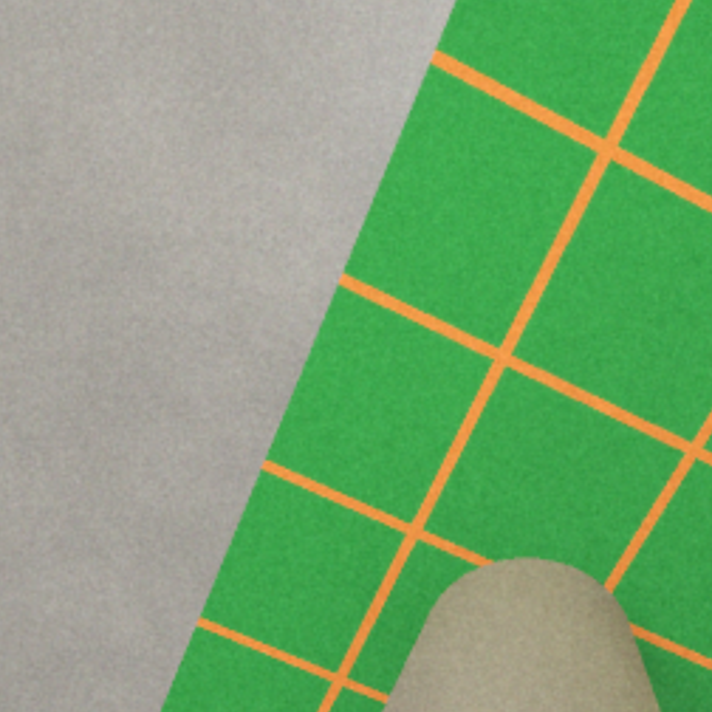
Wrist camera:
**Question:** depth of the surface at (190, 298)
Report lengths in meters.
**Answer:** Close to 0.251 meters.

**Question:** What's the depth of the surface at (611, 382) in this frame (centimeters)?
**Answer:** Its depth is about 23.7 centimeters.

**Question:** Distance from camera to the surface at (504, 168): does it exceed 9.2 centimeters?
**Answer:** yes

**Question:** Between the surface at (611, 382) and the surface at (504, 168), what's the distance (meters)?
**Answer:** Estimated: 0.054 meters.

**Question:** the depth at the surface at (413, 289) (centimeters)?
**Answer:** Estimated at 24.0 centimeters.

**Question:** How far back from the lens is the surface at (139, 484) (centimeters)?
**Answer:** The camera is 26.9 centimeters from the surface at (139, 484).

